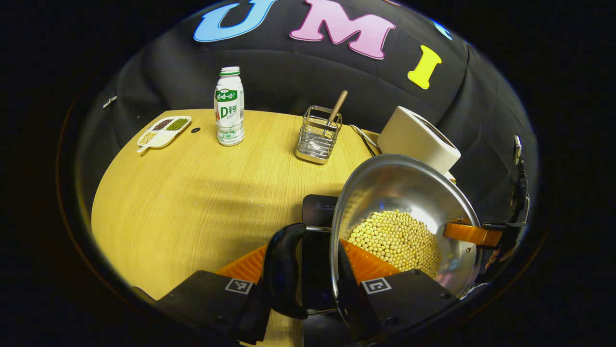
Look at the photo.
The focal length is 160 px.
the milk bottle distance from lens ... 24.9 cm
line length the surface at <286, 249> to the surface at <386, 239> ... 15.0 cm
pixel of the steel pot ... <399, 188>
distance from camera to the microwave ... not visible
